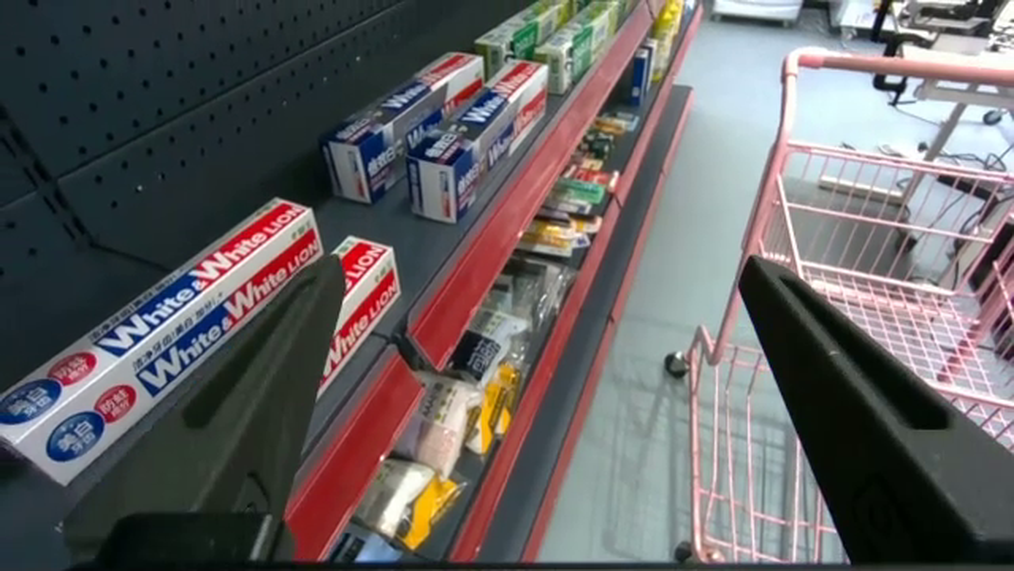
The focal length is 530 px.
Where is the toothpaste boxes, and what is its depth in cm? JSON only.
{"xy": [208, 324], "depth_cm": 33.1}
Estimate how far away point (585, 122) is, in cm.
64.8
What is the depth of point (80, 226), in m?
0.428
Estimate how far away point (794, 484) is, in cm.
124.3
